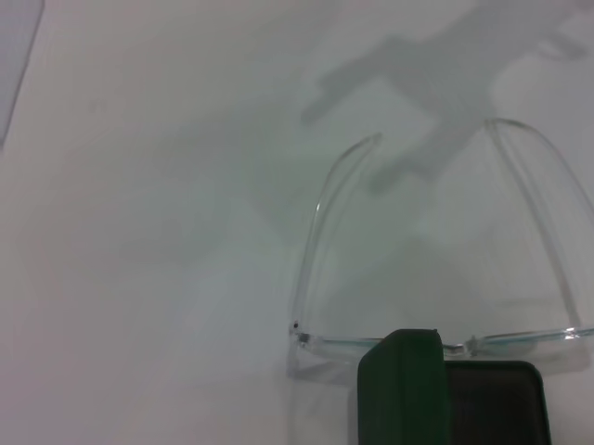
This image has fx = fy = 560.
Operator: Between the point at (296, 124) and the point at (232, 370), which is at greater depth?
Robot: the point at (296, 124)
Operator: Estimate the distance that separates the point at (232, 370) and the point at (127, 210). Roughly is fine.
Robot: around 5 inches
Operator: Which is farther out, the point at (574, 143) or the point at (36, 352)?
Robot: the point at (36, 352)
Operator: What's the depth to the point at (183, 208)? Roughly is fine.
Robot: around 14 inches
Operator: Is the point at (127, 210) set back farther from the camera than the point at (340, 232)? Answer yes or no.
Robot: yes
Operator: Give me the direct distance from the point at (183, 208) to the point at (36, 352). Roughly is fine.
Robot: around 5 inches
